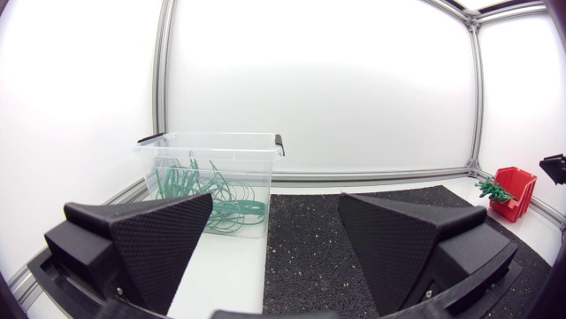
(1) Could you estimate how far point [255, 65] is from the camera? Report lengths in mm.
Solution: Around 582 mm
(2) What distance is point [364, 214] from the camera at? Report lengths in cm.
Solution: Around 8.5 cm
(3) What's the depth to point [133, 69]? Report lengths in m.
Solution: Around 0.434 m
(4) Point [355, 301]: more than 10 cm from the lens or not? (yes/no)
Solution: Yes
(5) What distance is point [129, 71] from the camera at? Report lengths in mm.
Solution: Around 415 mm
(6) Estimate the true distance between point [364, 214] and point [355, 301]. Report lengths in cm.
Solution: Around 20.3 cm
